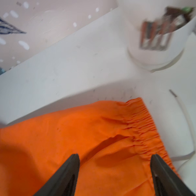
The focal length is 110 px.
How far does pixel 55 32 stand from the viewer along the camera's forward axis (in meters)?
0.376

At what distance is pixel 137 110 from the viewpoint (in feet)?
0.586

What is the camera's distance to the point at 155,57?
0.620 ft

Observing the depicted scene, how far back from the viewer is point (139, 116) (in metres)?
0.174

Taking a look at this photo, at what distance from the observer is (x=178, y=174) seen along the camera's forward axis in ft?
0.515

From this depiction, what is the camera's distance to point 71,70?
0.305 m

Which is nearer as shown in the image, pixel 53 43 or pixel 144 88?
pixel 144 88

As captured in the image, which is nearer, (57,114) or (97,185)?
(97,185)

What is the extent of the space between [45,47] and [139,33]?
1.013ft

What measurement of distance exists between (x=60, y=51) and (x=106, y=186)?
328 millimetres

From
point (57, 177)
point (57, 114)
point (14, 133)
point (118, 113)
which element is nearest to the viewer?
point (57, 177)

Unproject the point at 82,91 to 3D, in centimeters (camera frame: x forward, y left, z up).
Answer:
(27.3, 3.4, 1.5)

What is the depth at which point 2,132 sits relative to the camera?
0.278 metres

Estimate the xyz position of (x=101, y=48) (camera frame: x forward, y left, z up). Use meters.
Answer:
(0.290, -0.011, 0.122)

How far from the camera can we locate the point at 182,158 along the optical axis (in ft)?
0.549

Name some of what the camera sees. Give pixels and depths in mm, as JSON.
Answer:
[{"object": "gathered elastic waistband", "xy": [143, 129], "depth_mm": 165}, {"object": "thin white drawstring", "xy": [189, 122], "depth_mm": 177}]

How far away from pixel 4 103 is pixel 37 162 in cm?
21.2

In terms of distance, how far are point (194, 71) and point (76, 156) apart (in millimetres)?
251
